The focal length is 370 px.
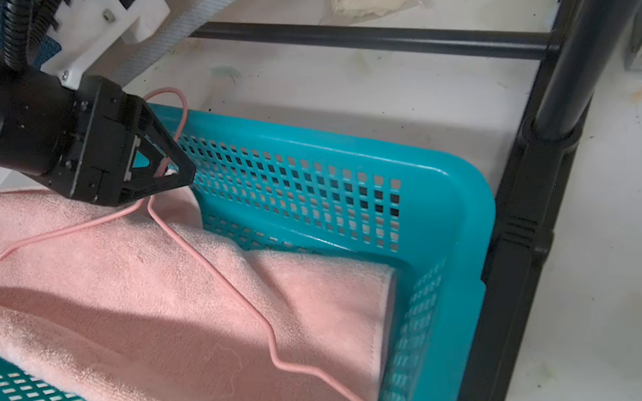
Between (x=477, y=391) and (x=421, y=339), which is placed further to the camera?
(x=477, y=391)

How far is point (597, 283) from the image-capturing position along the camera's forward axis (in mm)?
279

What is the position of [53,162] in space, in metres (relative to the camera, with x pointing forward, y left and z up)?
(0.187, 0.155, 0.021)

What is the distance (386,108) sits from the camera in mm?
379

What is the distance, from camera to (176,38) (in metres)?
0.326

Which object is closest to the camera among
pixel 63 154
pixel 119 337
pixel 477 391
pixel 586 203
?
pixel 63 154

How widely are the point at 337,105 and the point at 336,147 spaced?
169 mm

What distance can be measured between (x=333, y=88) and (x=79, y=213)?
0.910 ft

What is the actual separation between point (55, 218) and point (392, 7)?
388 mm

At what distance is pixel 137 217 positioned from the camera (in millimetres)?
289

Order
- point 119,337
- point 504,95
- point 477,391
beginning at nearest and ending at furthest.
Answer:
point 477,391 < point 119,337 < point 504,95

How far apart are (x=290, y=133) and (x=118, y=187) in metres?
0.117

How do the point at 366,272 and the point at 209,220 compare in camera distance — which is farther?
the point at 209,220

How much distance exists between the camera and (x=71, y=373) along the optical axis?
0.207 m

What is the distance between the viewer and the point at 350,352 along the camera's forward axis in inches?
9.88

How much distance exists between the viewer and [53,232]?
0.874ft

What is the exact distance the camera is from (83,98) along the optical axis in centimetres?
18.6

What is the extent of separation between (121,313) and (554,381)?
0.307m

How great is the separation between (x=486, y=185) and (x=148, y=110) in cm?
19.7

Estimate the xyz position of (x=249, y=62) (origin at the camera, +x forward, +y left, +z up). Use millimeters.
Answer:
(454, 92, 161)

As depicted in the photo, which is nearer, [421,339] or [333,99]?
[421,339]

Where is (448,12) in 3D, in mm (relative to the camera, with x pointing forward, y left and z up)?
(411, -123, 178)

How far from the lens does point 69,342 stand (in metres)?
0.232
